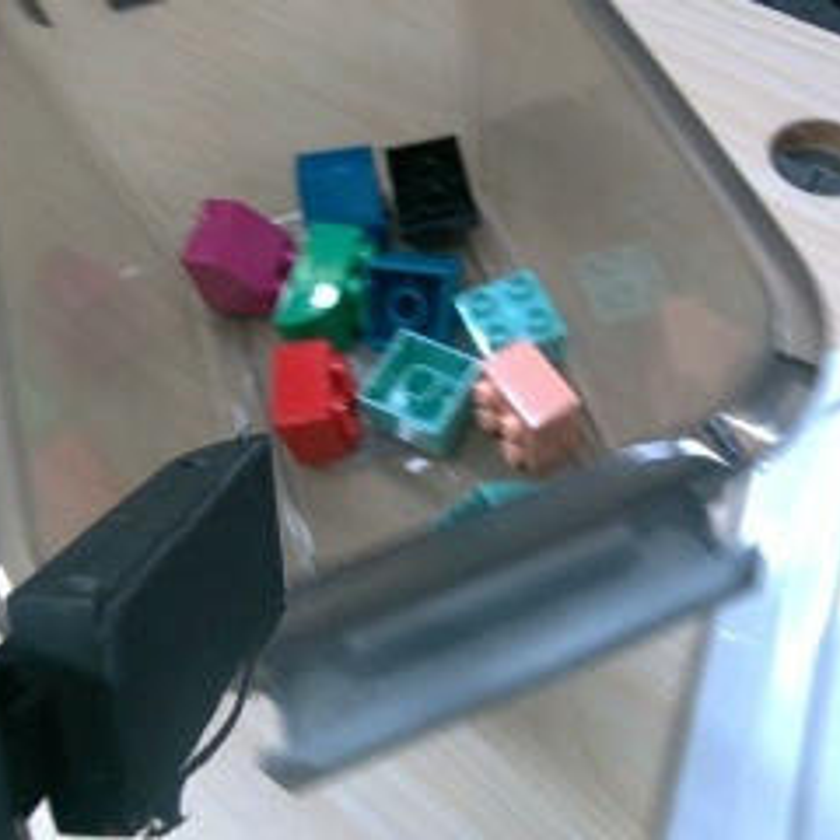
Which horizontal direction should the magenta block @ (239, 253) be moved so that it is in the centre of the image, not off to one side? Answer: right
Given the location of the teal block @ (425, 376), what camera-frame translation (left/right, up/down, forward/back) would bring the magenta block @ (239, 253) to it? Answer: right: 72mm, down: 47mm, back: 14mm
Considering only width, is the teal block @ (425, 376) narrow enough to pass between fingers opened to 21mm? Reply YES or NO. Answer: NO
